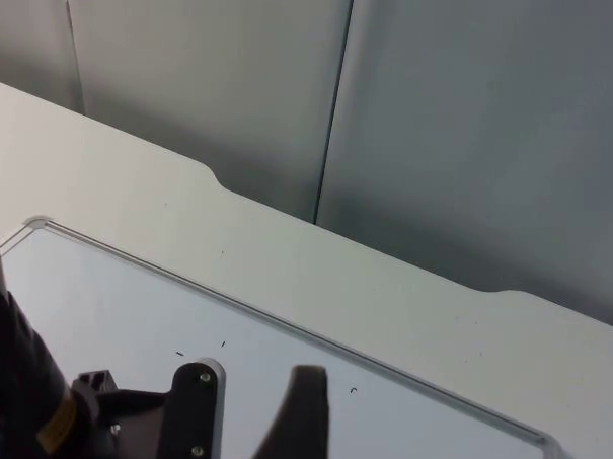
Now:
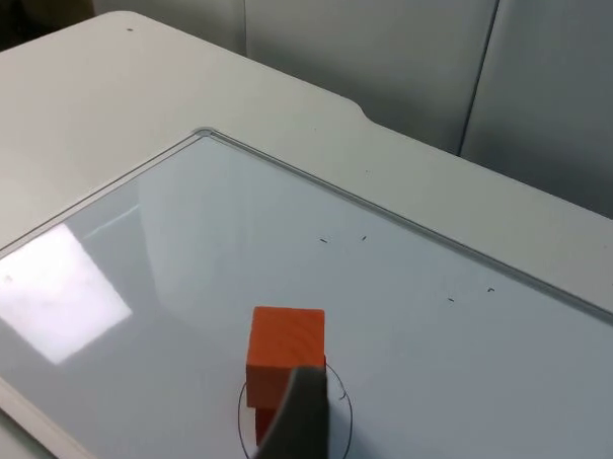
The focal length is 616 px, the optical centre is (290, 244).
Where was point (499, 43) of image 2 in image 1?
[344, 114]
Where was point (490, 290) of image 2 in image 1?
[353, 390]
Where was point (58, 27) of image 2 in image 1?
out of view
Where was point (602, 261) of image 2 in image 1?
[455, 339]
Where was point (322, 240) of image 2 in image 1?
[178, 353]
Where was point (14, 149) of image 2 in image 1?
out of view
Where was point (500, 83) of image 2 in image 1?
[348, 152]
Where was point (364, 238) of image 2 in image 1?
[223, 343]
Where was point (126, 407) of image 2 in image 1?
out of view
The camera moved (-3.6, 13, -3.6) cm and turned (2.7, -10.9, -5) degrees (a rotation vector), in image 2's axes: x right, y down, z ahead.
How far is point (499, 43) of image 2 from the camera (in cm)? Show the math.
Same point in image 1: (344, 114)
Lens distortion: small
With the camera's turn undone = (344, 114) rotated by (-2.7, 10.9, 5) degrees = (475, 150)
Disparity in y = 150 − 43 = 107 px
Pixels from centre = 150 − 244 = -94 px
Depth = (focal length × move down − pixels from centre × move ahead) ÷ disparity = (616 × 13 − (-94) × (-3.6)) ÷ 107 = (8008 − 338.4) ÷ 107 = 7669.6 ÷ 107 = 71.7 cm
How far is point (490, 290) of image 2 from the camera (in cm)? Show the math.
Same point in image 1: (353, 390)
Lens distortion: small
With the camera's turn undone = (353, 390) rotated by (-2.7, 10.9, 5) degrees = (462, 438)
Disparity in y = 438 − 290 = 148 px
Pixels from centre = 438 − 244 = 194 px
Depth = (focal length × move down − pixels from centre × move ahead) ÷ disparity = (616 × 13 − 194 × (-3.6)) ÷ 148 = (8008 − (-698.4)) ÷ 148 = 8706.4 ÷ 148 = 58.8 cm
